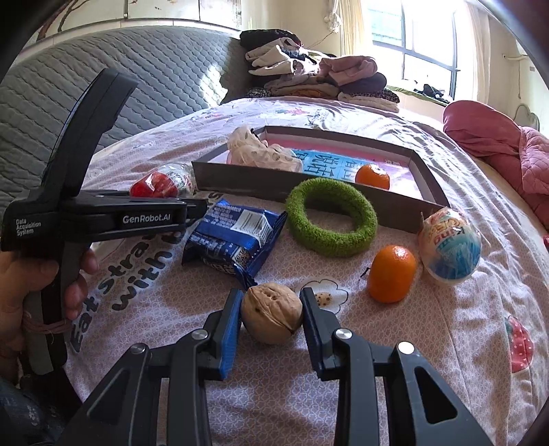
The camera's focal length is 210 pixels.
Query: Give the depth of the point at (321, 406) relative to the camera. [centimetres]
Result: 8 cm
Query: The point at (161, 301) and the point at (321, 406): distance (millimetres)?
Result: 123 mm
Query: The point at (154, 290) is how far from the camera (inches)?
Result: 5 in
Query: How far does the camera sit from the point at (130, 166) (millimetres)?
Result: 331 mm
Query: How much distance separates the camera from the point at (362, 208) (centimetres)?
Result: 16 cm
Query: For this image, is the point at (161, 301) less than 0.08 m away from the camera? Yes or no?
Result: no
